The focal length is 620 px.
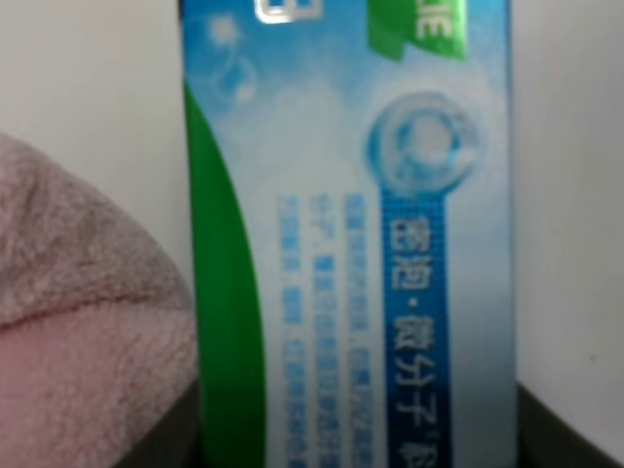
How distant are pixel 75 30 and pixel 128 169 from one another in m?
0.04

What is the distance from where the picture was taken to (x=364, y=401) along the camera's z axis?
0.08 meters

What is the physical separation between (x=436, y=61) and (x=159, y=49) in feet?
0.32

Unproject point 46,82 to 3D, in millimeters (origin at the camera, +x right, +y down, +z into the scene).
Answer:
(-68, -39, 160)

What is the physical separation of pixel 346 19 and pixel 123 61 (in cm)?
9.5

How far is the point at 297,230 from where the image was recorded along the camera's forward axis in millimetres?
80

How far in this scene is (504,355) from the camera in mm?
79

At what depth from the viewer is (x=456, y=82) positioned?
7.7 centimetres

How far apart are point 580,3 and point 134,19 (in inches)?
4.12

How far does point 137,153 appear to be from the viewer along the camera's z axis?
157 millimetres

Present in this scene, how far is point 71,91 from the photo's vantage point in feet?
0.52

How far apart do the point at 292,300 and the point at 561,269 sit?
8.9cm

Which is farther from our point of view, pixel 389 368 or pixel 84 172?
pixel 84 172

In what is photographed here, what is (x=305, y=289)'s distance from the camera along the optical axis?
8.1 centimetres

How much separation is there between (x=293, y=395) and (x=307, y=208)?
0.081 ft

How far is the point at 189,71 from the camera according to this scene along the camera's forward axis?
0.08m

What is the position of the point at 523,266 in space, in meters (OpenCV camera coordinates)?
(0.050, 0.008, 0.148)

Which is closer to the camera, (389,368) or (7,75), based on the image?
(389,368)

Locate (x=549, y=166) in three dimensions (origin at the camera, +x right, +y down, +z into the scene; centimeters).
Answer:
(5.5, -1.6, 14.4)

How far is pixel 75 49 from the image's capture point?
158mm

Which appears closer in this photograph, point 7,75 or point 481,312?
point 481,312
